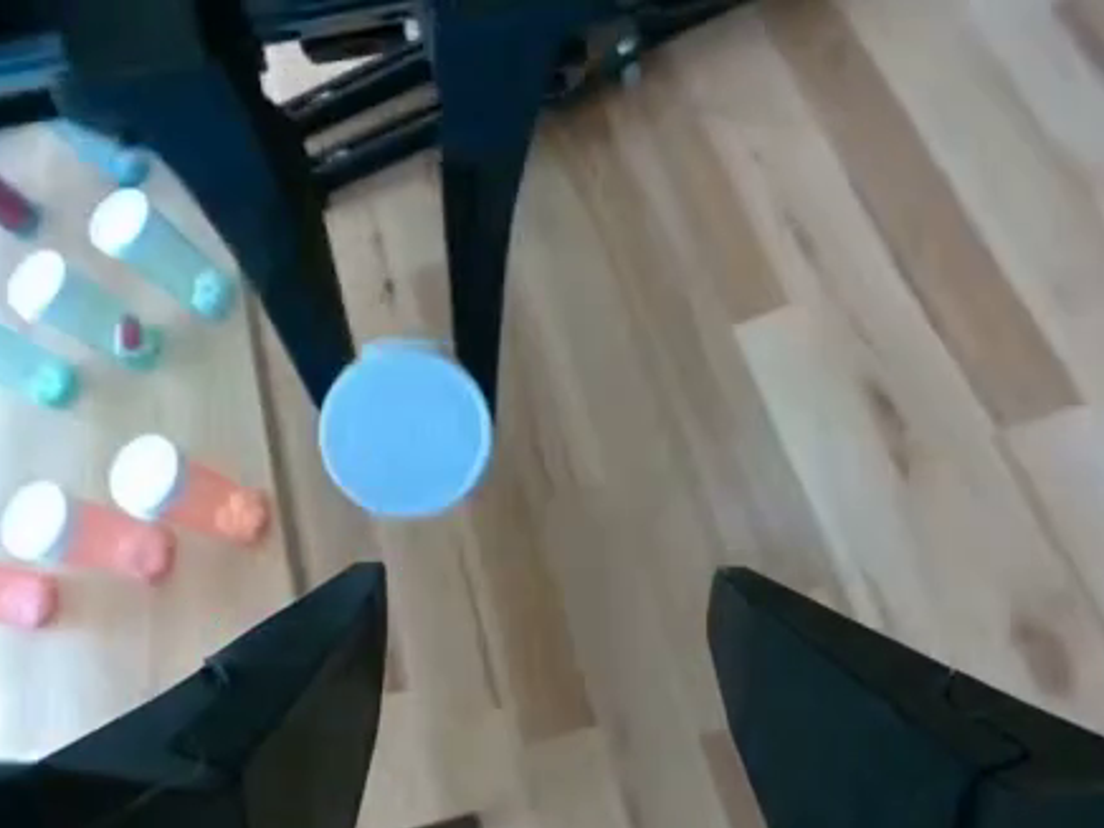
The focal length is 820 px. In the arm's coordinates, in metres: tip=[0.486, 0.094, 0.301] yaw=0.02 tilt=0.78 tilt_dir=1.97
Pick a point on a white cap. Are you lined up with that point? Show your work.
White cap: at (408, 431)
Where the gripper would land if lowered vertically: (744, 722)
Gap right in the image ≈ -0.025 m
Gap up in the image ≈ 0.030 m
Image right, in the arm's axes = (cos(yaw), sin(yaw)) = (cos(0.02), sin(0.02)) = (1.000, 0.020)
Image up, in the arm's axes = (-sin(yaw), cos(yaw)) = (-0.020, 1.000)
Move = gap right × image right + gap up × image up = -0.025 × (1.000, 0.020) + 0.030 × (-0.020, 1.000) = (-0.026, 0.029) m
New position = tip + move = (0.486, 0.094) + (-0.026, 0.029) = (0.460, 0.123) m
Distance to move = √((-0.026)² + 0.029²) = 0.039 m
Lined up (within 0.02 m)? 0.039 ≥ 0.02, so no
